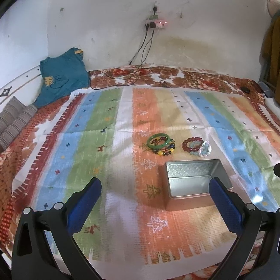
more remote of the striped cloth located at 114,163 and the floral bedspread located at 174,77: floral bedspread
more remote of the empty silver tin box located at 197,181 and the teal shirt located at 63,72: teal shirt
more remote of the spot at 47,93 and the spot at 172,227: spot at 47,93
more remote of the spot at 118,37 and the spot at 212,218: spot at 118,37
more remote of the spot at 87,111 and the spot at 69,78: spot at 69,78
